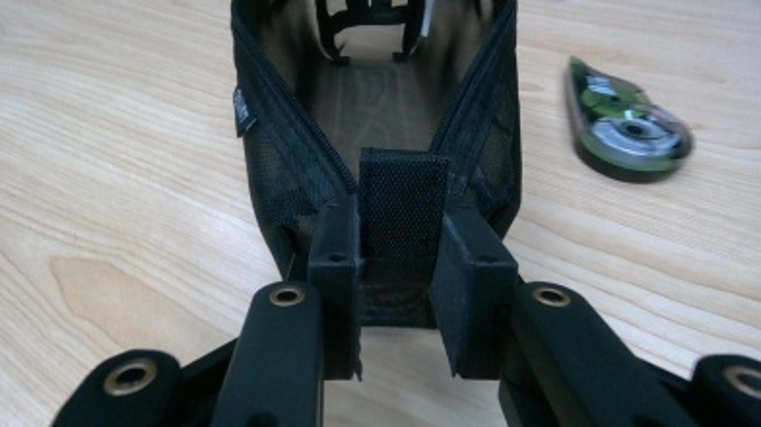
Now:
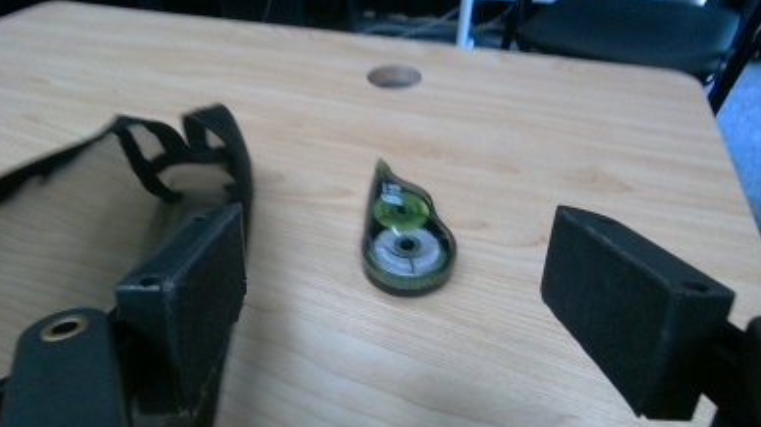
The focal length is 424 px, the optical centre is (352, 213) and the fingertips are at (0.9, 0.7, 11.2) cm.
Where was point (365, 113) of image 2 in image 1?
[531, 19]
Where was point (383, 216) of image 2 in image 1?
[596, 104]
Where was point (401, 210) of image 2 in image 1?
[616, 100]
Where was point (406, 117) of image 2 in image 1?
[578, 25]
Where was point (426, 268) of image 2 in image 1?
[668, 150]
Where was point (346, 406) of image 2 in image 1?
[598, 271]
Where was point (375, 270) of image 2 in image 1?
[607, 150]
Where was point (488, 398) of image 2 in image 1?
[755, 280]
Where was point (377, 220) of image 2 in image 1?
[590, 108]
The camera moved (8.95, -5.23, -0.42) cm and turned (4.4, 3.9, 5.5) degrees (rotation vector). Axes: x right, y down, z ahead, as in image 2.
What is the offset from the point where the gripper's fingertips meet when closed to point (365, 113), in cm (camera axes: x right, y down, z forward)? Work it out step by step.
In image 1: (531, 19)
Lens distortion: small
Without the rotation = (531, 19) rotated by (-4.4, -3.9, -5.5) degrees = (476, 47)
Shift in x = 476 - 365 = 111 px
Pixels from centre = 476 - 352 = 124 px
Depth = (focal length * move right - pixels from centre * move ahead) / shift = (424 * 8.95 - 124 * (-0.42)) / 111 = (3794.8 - (-52.08)) / 111 = 3846.88 / 111 = 34.7 cm
Right of the camera = (x - centre x) * depth / focal length = (365 - 352) * 34.7 / 424 = 1.1 cm
Down from the camera = (y - centre y) * depth / focal length = (113 - 213) * 34.7 / 424 = -8.2 cm
Offset = (right, down, depth) - fingertips = (1.1, -8.2, 34.7) - (0.9, 0.7, 11.2) = (0.2, -8.9, 23.5) cm
Between the fingers? no
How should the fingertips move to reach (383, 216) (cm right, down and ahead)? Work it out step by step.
In image 1: (596, 104)
Lens distortion: small
Without the rotation = (596, 104) rotated by (-4.4, -3.9, -5.5) degrees = (546, 121)
Shift in x = 546 - 383 = 163 px
Pixels from centre = 546 - 352 = 194 px
Depth = (focal length * move right - pixels from centre * move ahead) / shift = (424 * 8.95 - 194 * (-0.42)) / 163 = (3794.8 - (-81.48)) / 163 = 3876.28 / 163 = 23.8 cm
Right of the camera = (x - centre x) * depth / focal length = (383 - 352) * 23.8 / 424 = 1.7 cm
Down from the camera = (y - centre y) * depth / focal length = (216 - 213) * 23.8 / 424 = 0.2 cm
Offset = (right, down, depth) - fingertips = (1.7, 0.2, 23.8) - (0.9, 0.7, 11.2) = (0.8, -0.5, 12.6) cm
Between the fingers? no
